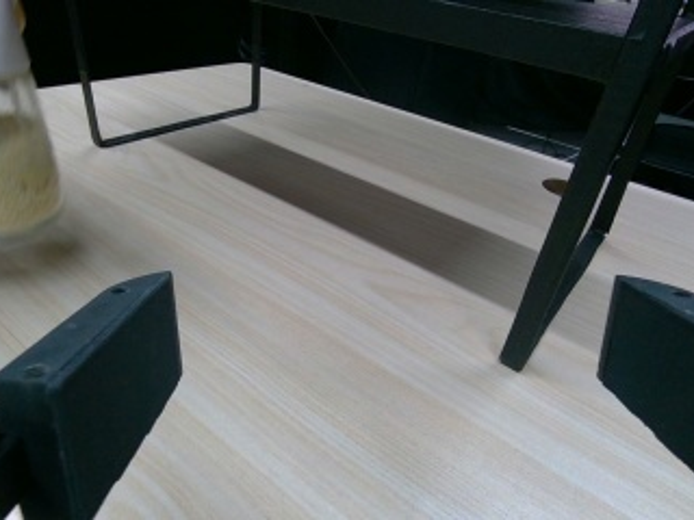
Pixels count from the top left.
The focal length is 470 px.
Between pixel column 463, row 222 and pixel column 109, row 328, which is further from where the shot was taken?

pixel column 463, row 222

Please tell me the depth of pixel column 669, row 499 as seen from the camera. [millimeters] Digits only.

253

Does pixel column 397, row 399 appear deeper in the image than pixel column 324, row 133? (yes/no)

no

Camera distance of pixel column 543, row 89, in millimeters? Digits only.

2383

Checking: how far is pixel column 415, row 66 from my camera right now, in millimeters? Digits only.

2593

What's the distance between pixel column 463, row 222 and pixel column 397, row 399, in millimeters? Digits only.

270

